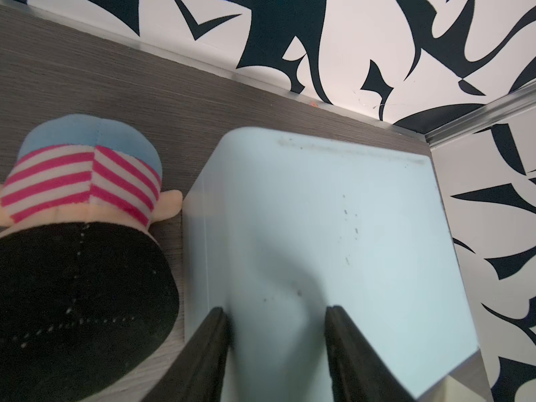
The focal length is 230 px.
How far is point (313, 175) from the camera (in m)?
0.109
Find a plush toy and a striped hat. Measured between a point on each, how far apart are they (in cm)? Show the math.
Plush toy: pixel (62, 293), depth ≈ 10.7 cm
Striped hat: pixel (87, 159), depth ≈ 14.5 cm
Difference in the image plane ≈ 6.8 cm
Depth difference = 14.5 - 10.7 = 3.8 cm
Straight-line distance = √(difference in the image plane² + depth difference²) = √(6.8² + 3.8²) = 7.8 cm
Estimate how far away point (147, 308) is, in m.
0.128
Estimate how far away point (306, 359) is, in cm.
8.5
